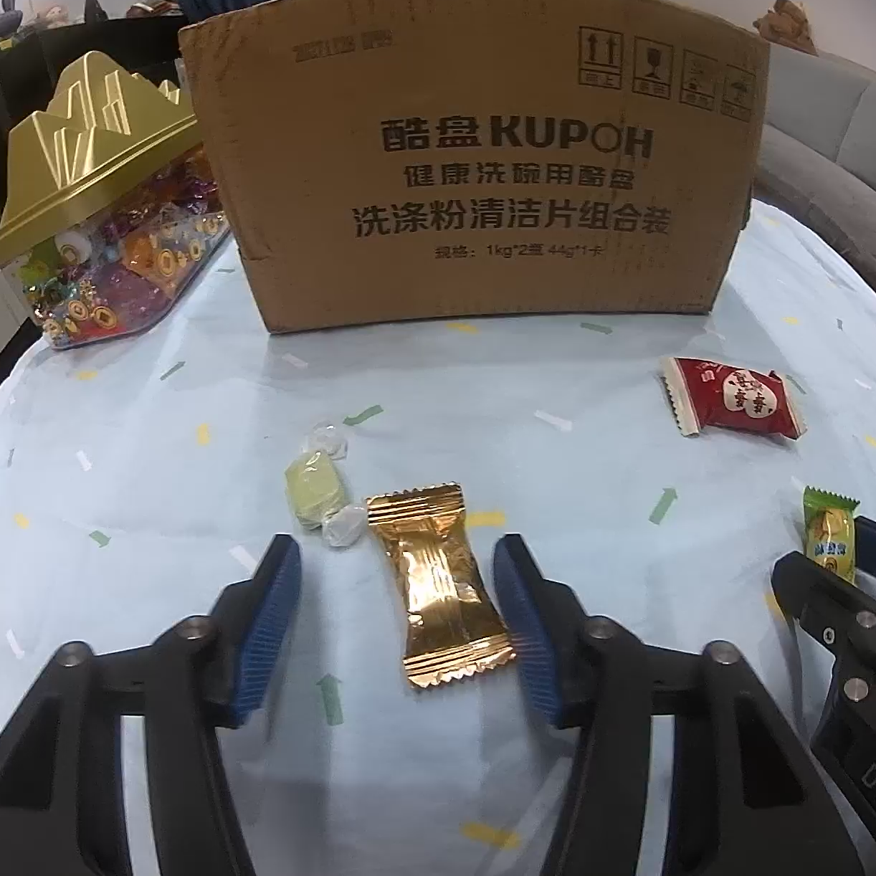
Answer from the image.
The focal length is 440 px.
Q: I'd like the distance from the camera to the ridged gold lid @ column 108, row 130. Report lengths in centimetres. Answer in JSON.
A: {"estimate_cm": 17.9}
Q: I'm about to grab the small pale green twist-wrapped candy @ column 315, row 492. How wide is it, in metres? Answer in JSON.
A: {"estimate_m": 0.018}
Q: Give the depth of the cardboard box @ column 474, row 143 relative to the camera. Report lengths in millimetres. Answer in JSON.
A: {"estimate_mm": 131}
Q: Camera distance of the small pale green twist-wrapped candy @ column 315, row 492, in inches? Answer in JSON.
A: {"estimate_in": 5.3}
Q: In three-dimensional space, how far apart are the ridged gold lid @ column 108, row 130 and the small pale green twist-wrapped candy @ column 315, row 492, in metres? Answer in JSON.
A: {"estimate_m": 0.258}
